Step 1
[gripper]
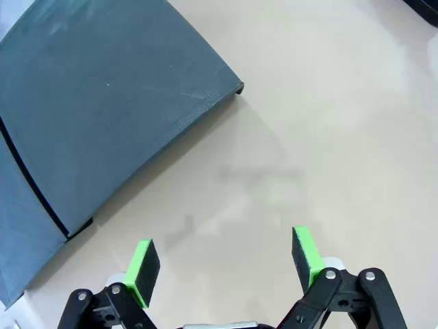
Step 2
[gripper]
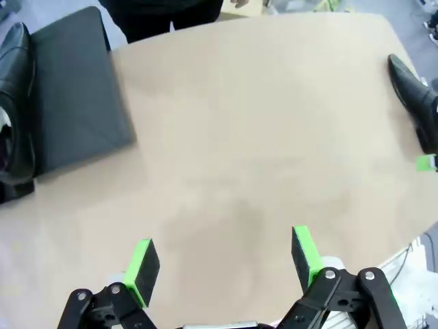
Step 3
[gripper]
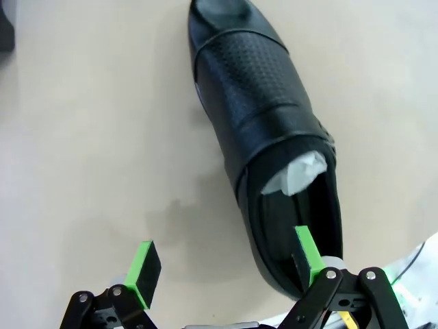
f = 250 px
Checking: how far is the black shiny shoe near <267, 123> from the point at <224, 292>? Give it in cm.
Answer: 18.9 cm
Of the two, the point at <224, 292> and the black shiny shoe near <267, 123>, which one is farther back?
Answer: the point at <224, 292>
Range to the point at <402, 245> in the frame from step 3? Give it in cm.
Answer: 25.4 cm
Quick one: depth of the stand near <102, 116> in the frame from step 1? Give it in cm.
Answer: 19.6 cm
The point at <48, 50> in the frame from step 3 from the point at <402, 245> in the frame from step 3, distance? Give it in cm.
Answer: 48.3 cm
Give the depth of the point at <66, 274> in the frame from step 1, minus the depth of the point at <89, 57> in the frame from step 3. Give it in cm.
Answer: 6.7 cm
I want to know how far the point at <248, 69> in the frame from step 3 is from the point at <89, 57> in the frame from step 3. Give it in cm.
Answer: 16.0 cm
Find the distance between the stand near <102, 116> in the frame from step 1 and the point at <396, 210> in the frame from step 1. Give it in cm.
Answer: 30.3 cm
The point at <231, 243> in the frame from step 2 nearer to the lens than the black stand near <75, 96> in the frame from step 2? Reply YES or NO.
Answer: NO
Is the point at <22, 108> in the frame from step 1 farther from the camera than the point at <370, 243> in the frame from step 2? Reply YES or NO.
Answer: NO
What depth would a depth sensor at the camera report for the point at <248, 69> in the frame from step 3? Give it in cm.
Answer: 15.8 cm
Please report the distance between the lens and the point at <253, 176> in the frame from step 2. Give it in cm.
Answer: 42.3 cm
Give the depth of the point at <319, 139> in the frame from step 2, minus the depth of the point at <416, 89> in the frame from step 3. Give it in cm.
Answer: 21.6 cm
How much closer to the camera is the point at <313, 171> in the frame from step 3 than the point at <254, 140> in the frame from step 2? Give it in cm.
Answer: 29.2 cm
